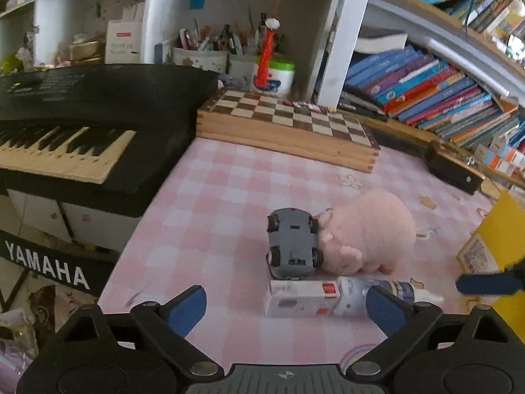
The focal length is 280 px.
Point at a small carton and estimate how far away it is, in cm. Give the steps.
Location: (302, 298)
Edges: (265, 298), (339, 299)
Size in the image = √((339 - 265)² + (299 - 298)²) = 74 px
True size ≈ 5.8 cm
Depth = focal length · true size / size in the image = 280 · 5.8 / 74 = 21.9 cm
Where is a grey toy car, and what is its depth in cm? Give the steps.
Location: (293, 244)
Edges: (294, 207), (295, 278)
Size in the image = √((295 - 294)² + (278 - 207)²) = 71 px
True size ≈ 6.1 cm
Depth = focal length · true size / size in the image = 280 · 6.1 / 71 = 24.1 cm
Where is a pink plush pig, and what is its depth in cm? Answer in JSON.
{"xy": [368, 232], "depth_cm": 22.9}
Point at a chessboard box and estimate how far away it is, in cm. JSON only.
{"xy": [286, 125], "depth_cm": 38.8}
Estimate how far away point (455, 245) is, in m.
0.343
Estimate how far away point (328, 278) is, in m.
0.223
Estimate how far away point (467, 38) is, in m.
0.401
